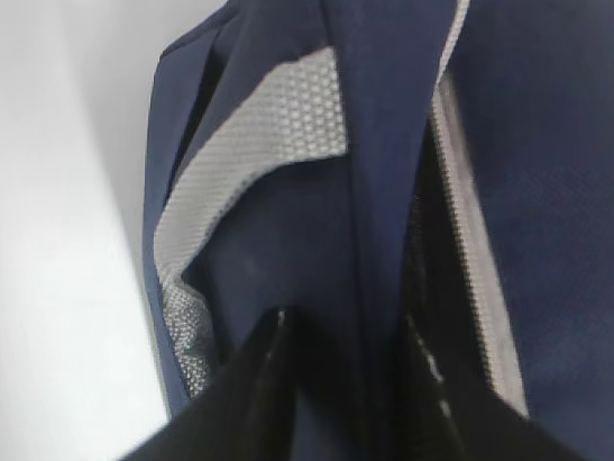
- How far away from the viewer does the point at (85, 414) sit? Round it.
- about 29 centimetres
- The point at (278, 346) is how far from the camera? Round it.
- about 10 centimetres
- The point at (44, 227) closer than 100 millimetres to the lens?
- no
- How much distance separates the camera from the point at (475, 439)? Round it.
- about 7 centimetres
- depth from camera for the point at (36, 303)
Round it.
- about 28 centimetres
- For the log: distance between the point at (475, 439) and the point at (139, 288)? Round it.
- about 25 centimetres
